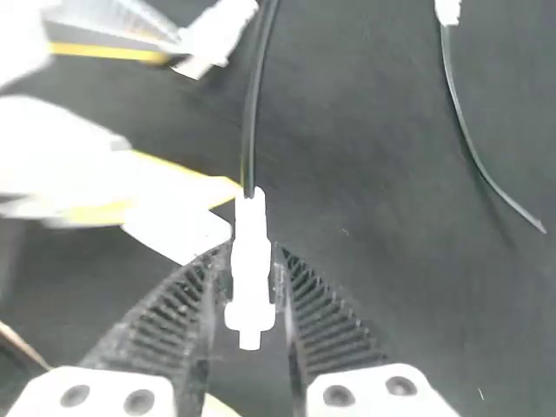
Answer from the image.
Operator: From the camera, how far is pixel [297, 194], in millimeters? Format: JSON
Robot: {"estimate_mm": 228}
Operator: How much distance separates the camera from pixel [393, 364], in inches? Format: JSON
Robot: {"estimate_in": 3.1}
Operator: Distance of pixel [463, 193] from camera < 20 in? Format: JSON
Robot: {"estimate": true}
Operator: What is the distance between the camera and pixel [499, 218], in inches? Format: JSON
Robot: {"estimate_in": 9.5}
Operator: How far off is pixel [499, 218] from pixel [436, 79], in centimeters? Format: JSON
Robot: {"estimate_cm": 9.2}
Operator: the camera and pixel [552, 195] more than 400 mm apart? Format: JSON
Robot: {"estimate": false}
